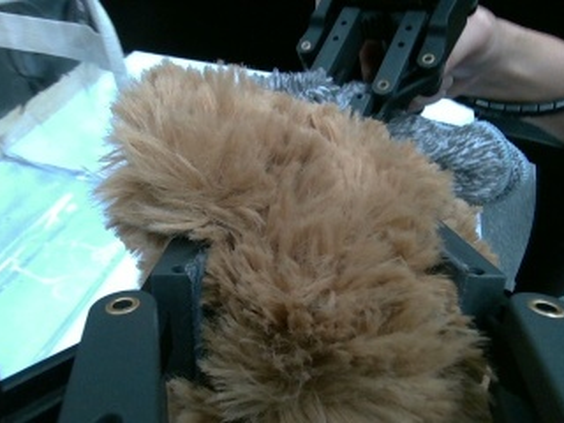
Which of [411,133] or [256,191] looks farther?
[411,133]

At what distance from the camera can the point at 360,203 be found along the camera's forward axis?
0.085m

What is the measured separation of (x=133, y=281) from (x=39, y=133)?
25.4cm

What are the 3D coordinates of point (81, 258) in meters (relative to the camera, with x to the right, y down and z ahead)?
(-0.170, 0.040, 0.318)

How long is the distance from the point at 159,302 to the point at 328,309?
32mm

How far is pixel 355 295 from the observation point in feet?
0.244

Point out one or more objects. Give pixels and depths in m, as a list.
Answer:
- fur [298, 265]: 0.077 m

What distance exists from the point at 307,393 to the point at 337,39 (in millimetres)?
170

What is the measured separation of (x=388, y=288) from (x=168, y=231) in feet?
0.159

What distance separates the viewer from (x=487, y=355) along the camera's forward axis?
7.1 centimetres

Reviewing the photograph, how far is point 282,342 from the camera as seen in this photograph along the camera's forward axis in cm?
7.2

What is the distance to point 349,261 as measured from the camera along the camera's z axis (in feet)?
0.255

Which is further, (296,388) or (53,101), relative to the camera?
(53,101)

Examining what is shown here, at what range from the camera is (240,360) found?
7.3 cm

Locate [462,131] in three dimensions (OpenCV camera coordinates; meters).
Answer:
(0.080, -0.036, 0.171)

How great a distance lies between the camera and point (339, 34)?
187 millimetres

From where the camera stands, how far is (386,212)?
0.277 ft

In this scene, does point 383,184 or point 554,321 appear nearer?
point 554,321
